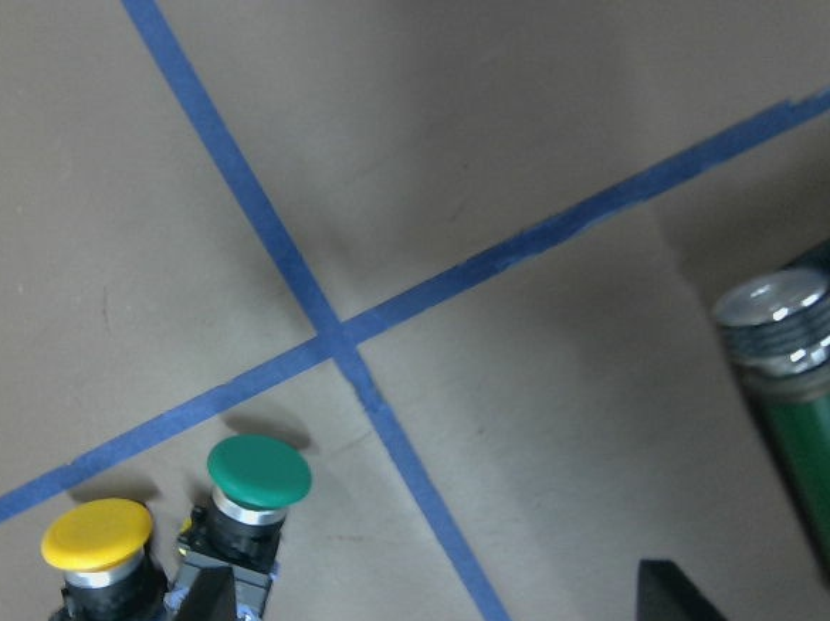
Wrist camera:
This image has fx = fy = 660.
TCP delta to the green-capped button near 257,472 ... left by 5.6 centimetres, up by 0.3 centimetres, forward by 7.5 centimetres
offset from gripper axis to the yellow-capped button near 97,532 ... left by 11.7 centimetres, down by 2.2 centimetres
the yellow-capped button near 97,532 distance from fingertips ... 14.4 centimetres
